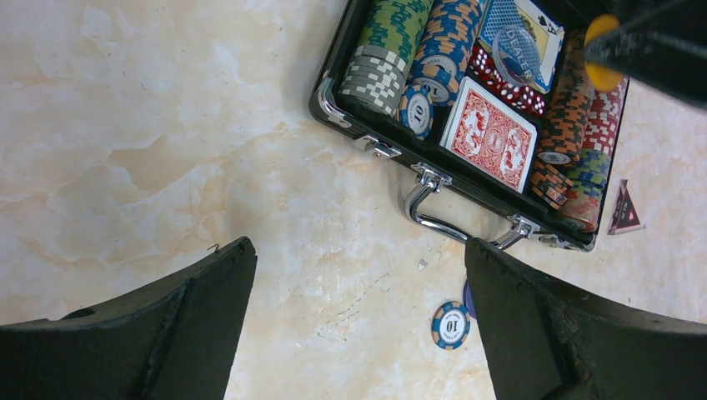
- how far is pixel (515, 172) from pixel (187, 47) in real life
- about 25.5 cm
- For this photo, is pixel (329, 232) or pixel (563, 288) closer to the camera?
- pixel (563, 288)
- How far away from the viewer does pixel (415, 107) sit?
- about 25.5 cm
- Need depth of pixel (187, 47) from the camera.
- about 21.2 cm
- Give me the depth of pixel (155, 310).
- about 7.8 cm
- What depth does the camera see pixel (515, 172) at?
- about 29.6 cm
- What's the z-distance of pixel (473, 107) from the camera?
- about 27.5 cm
